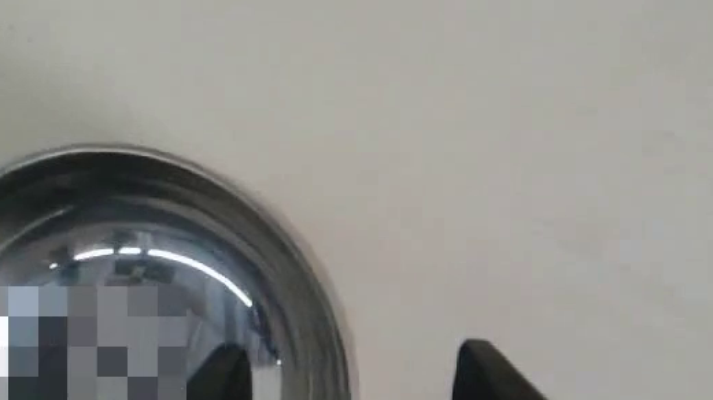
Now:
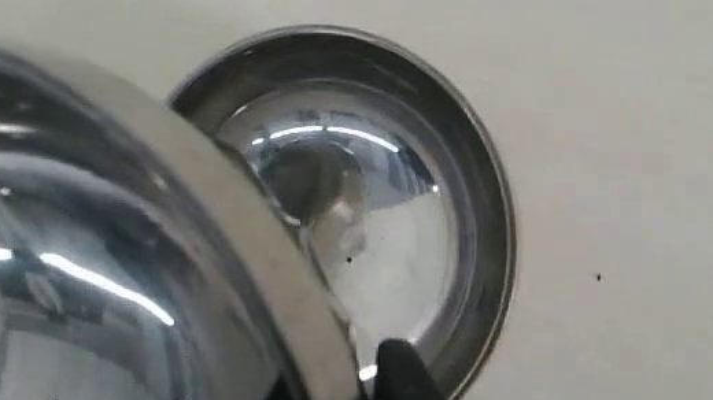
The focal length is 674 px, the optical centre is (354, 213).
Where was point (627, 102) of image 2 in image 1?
[481, 235]
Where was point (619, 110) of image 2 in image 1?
[472, 242]
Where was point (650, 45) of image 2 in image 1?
[507, 178]
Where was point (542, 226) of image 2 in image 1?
[386, 360]
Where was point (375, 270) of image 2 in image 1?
hidden
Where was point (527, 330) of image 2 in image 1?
out of view
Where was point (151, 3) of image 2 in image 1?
out of view
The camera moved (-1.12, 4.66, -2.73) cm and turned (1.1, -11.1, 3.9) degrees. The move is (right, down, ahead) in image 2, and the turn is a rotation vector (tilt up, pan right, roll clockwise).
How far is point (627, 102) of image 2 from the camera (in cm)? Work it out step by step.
Same point in image 1: (481, 235)
Lens distortion: small
Corrected for the turn = (481, 235) rotated by (-1.1, 11.1, -3.9) degrees = (625, 236)
Parallax in y = 236 − 102 = 134 px
Pixels from centre = 236 − 213 = 23 px
Depth = (focal length × move down − pixels from centre × move ahead) / parallax = (674 × 4.66 − 23 × (-2.73)) / 134 = (3140.84 − (-62.79)) / 134 = 3203.63 / 134 = 23.9 cm
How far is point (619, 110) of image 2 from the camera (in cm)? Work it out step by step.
Same point in image 1: (472, 242)
Lens distortion: small
Corrected for the turn = (472, 242) rotated by (-1.1, 11.1, -3.9) degrees = (616, 244)
Parallax in y = 244 − 110 = 134 px
Pixels from centre = 244 − 213 = 31 px
Depth = (focal length × move down − pixels from centre × move ahead) / parallax = (674 × 4.66 − 31 × (-2.73)) / 134 = (3140.84 − (-84.63)) / 134 = 3225.47 / 134 = 24.1 cm
